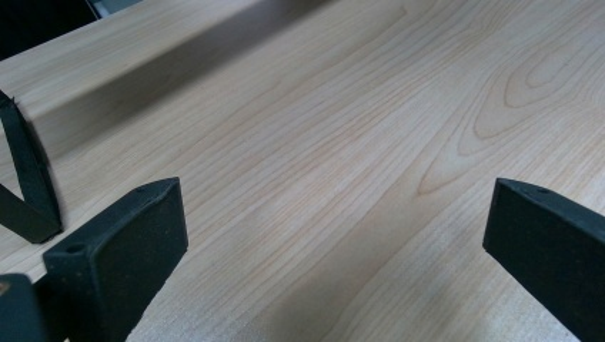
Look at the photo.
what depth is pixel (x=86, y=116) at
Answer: Estimated at 9.9 inches.
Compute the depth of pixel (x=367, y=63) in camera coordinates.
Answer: Its depth is about 8.8 inches.
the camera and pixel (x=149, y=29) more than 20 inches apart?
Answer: No
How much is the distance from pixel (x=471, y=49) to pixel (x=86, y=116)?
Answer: Around 11.7 inches.
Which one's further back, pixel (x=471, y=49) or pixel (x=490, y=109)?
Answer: Pixel (x=471, y=49) lies farther out.
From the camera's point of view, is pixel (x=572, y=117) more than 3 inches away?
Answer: Yes
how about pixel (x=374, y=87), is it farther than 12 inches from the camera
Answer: No
